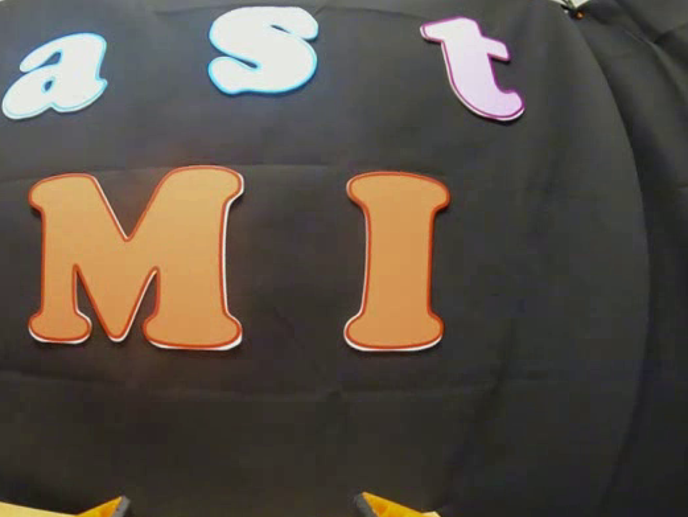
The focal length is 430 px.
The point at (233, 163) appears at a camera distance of 23.6 inches.
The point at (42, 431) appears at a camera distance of 20.1 inches.
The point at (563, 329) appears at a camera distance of 27.0 inches.
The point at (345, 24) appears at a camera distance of 27.4 inches.
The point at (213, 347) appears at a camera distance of 22.1 inches.
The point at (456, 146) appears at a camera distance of 27.4 inches.
